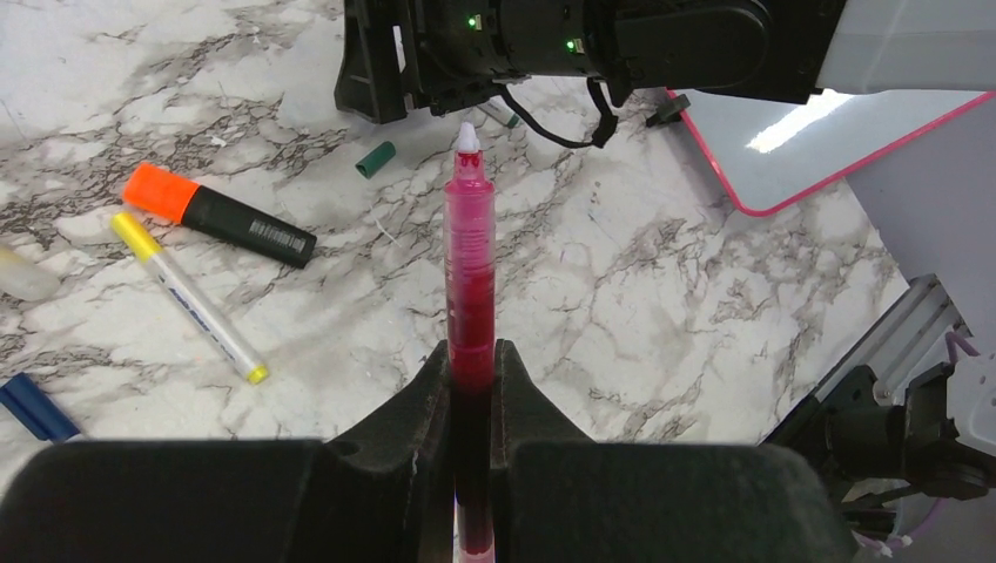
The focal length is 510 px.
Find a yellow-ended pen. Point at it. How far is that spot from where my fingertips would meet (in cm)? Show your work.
Where the fingertips would meet: at (478, 351), depth: about 14.9 cm
Yellow-ended pen: at (177, 284), depth: about 28.7 cm
Ahead = object depth - fingertip depth = 28.7 - 14.9 = 13.8 cm
Right of the fingertips: about -17.8 cm
Down from the fingertips: about -2.0 cm
Distance = sqrt(ahead^2 + right^2 + down^2) = sqrt(13.8^2 + (-17.8)^2 + (-2.0)^2) = 22.6 cm
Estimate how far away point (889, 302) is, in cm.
59.6
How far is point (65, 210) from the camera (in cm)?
28.1
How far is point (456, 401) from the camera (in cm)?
9.7
